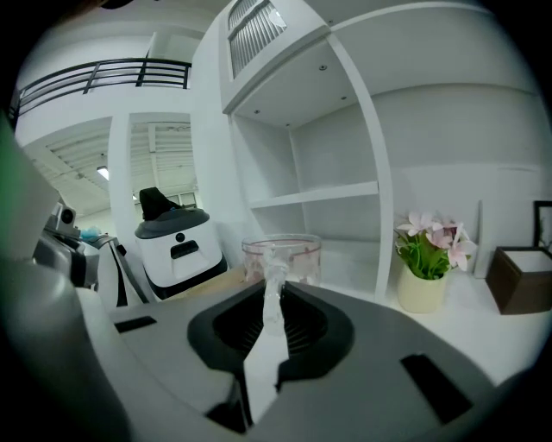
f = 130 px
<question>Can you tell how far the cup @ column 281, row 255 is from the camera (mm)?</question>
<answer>115</answer>
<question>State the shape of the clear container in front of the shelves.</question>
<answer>Round, like a cylinder</answer>
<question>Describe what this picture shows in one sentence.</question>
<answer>A wide-angle view over a grey gripper shows white shelves, a pot of pink flowers, a dark brown box, a clear round container and a white and black machine in a bright room with a railing above.</answer>
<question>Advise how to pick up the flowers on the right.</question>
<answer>Grip the pot around its sides and keep it upright, without squeezing the petals or leaves.</answer>
